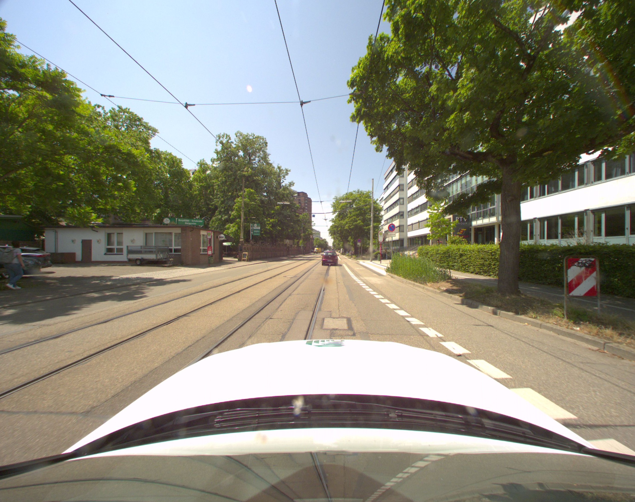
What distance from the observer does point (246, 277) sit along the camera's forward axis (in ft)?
43.8

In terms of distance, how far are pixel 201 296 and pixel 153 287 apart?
3519 mm

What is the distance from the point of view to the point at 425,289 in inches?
382

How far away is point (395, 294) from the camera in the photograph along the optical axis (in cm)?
837

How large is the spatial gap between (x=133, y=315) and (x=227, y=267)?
51.2 feet

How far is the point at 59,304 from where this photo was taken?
667 centimetres

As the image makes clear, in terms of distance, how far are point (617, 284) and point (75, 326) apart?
45.8 feet

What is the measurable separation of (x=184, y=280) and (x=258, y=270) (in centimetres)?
617

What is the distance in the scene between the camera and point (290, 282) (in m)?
11.4

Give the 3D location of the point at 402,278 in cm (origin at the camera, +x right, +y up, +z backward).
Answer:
(434, -154, -1281)

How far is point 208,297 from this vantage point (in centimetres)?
760

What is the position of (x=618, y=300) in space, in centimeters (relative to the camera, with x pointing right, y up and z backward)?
(828, -140, -664)

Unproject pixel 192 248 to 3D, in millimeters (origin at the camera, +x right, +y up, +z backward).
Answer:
(-11561, 64, -21187)

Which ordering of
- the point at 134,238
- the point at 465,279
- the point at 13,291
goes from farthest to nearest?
the point at 134,238 > the point at 465,279 > the point at 13,291

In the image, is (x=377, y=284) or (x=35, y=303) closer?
(x=35, y=303)

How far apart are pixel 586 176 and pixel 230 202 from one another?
42.2 m

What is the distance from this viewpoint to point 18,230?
20030 millimetres

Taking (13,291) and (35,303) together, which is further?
(13,291)

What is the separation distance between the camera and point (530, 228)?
20.0 m

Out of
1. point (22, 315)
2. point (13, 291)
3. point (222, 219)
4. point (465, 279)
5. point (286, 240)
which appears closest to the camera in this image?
point (22, 315)

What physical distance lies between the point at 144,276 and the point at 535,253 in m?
19.6

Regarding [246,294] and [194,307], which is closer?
[194,307]

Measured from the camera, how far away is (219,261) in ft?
87.9
